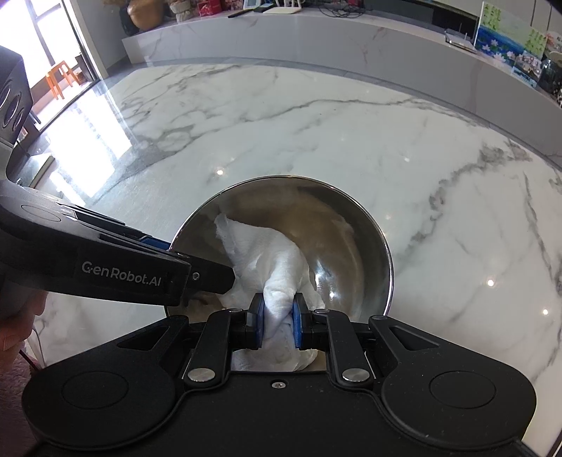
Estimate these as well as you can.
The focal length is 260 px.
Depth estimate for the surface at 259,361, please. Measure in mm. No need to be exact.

Approximately 123 millimetres

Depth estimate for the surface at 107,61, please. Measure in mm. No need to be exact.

Approximately 1653 millimetres

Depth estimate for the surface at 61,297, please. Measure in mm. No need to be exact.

Approximately 218 millimetres

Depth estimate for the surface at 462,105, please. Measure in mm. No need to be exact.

Approximately 939 millimetres

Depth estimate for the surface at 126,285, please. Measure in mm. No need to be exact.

Approximately 83 millimetres

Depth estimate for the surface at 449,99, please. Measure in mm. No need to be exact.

Approximately 958 millimetres

